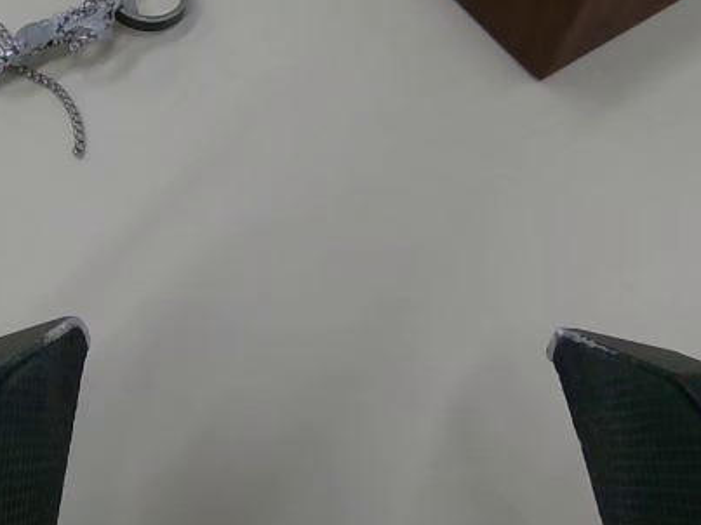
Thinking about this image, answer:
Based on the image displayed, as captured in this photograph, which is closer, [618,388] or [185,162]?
[618,388]

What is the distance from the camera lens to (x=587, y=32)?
0.524ft

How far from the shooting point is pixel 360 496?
11.5 cm

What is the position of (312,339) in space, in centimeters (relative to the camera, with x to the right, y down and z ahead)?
(-0.8, 1.5, 12.9)

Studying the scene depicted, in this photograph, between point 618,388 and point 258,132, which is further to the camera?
point 258,132

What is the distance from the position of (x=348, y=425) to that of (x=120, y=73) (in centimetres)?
9.6

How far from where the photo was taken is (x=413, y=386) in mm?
126

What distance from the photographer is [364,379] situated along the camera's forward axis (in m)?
0.127

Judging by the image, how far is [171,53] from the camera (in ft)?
0.520

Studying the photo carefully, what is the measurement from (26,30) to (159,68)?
31 mm

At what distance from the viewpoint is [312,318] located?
0.433ft

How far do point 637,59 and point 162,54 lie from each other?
0.371 feet

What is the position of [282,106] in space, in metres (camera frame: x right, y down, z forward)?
(-0.016, -0.035, 0.155)

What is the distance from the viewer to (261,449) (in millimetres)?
116

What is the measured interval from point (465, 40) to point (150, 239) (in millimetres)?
90

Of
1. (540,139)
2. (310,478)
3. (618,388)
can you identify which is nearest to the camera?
(618,388)

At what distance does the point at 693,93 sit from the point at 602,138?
0.027 m

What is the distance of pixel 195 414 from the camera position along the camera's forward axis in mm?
116

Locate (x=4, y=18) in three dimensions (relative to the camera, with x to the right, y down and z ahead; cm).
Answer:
(-8.5, -6.0, 15.8)

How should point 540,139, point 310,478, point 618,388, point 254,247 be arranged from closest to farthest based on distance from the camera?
point 618,388, point 310,478, point 254,247, point 540,139

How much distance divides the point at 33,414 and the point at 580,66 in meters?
0.146

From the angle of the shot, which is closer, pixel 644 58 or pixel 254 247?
pixel 254 247

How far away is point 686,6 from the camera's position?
180mm
